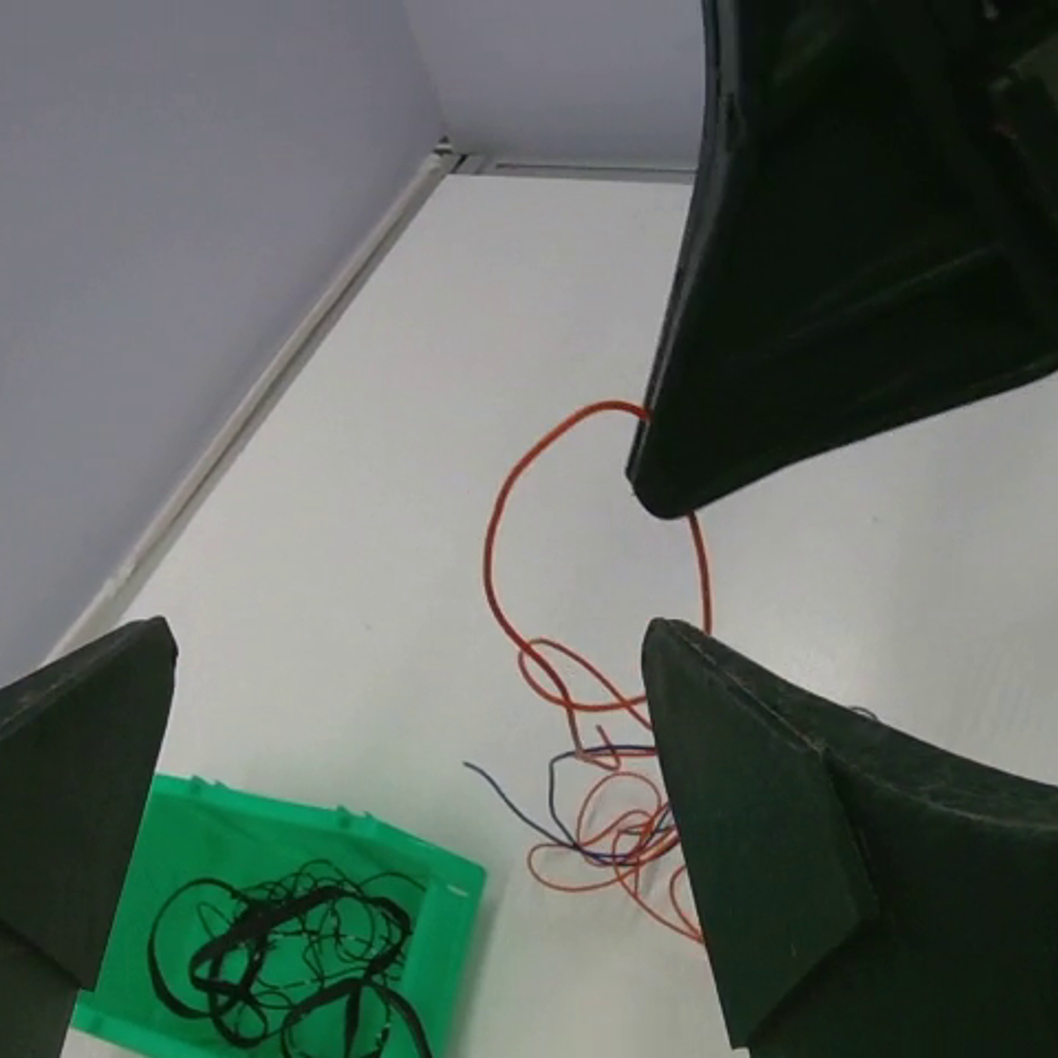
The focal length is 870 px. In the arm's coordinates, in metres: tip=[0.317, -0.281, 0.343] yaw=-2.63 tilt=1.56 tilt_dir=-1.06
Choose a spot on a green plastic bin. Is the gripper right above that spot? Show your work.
Green plastic bin: at (206, 827)
Going straight down, the gripper lands at: (658, 994)
Gap right in the image ≈ -0.221 m
Gap up in the image ≈ 0.087 m
Image right, in the arm's axes = (cos(yaw), sin(yaw)) = (cos(-2.63), sin(-2.63)) = (-0.872, -0.490)
Image up, in the arm's axes = (-sin(yaw), cos(yaw)) = (0.490, -0.872)
Move = gap right · image right + gap up · image up = -0.221 · (-0.872, -0.490) + 0.087 · (0.490, -0.872) = (0.235, 0.032) m
New position = tip + move = (0.317, -0.281) + (0.235, 0.032) = (0.552, -0.249) m
Length of the move = √(0.235² + 0.032²) = 0.237 m
Lined up (within 0.02 m)? 0.237 ≥ 0.02, so no
